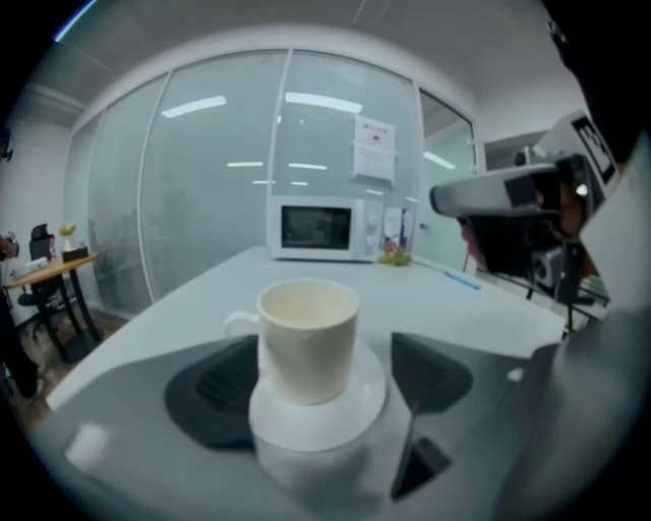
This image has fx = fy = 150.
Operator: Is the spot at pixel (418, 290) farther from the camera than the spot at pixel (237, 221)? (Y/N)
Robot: N
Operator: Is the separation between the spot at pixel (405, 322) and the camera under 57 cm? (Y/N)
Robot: Y
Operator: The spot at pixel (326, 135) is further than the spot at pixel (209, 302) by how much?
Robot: 55.3 cm
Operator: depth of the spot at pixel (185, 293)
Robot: 27.3 cm
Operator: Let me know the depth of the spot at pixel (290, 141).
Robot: 78.2 cm
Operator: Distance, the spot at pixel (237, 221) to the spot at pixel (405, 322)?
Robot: 97.4 cm
